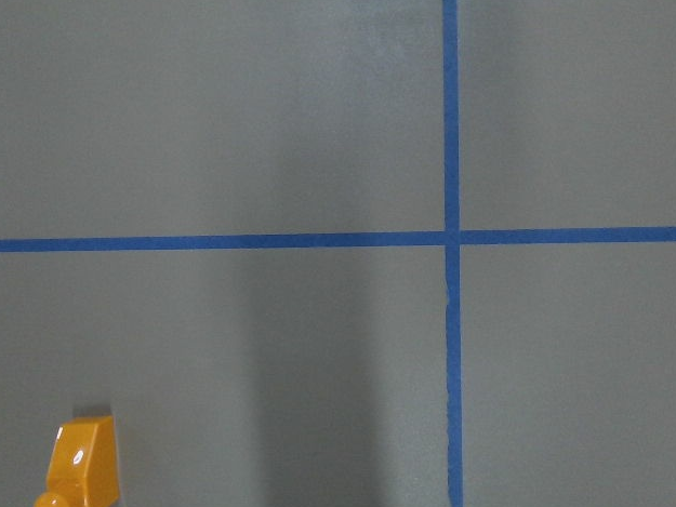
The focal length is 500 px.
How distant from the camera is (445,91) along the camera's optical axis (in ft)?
1.142

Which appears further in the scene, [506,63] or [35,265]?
[35,265]

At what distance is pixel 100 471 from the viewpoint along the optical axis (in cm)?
35.9

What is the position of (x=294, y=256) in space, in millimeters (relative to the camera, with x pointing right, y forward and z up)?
(-31, 362, -2)

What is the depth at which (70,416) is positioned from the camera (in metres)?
0.385

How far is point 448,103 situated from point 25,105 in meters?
0.324

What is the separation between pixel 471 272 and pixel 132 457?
0.942ft

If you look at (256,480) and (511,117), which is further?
(256,480)

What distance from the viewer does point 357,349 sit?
14.06 inches

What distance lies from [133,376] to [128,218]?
0.392 ft

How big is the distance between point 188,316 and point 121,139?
5.63 inches

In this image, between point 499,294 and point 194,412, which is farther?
point 194,412

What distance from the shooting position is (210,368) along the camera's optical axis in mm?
371

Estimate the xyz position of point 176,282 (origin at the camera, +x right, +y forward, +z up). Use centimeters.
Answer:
(-12.0, 37.4, -2.2)

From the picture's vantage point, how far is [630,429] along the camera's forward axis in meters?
0.335

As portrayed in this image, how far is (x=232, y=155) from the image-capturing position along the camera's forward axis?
368 mm

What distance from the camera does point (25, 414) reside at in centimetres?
38.9

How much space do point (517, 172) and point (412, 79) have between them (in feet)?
0.320

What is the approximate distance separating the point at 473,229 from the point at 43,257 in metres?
0.325

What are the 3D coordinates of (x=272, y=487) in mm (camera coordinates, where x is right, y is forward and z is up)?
(-48, 365, -170)

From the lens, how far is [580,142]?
1.106ft
